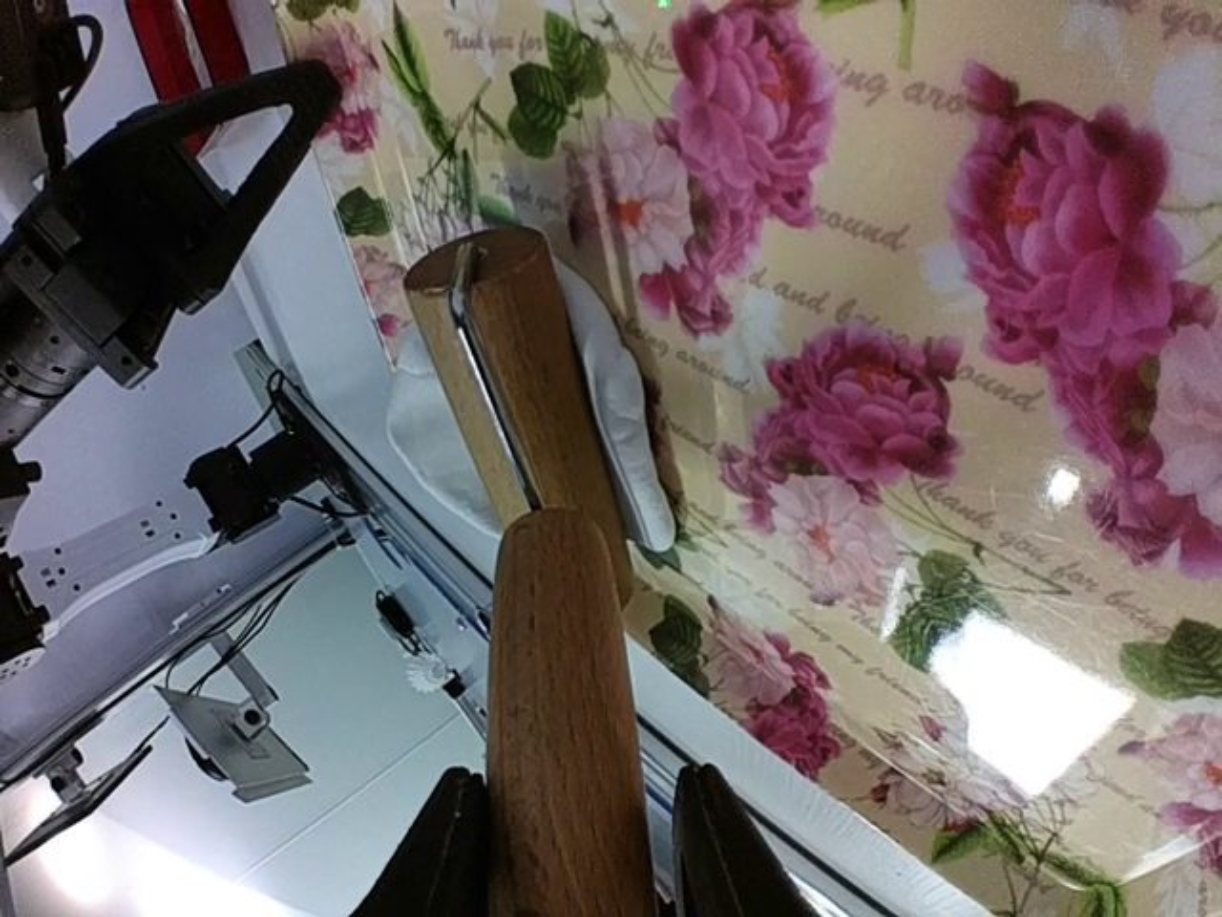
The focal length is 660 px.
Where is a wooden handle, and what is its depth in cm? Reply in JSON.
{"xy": [566, 784], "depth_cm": 8.9}
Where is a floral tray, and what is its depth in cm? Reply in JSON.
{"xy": [902, 239], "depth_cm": 7.7}
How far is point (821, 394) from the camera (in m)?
0.106
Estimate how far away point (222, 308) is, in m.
0.687
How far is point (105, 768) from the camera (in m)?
0.788
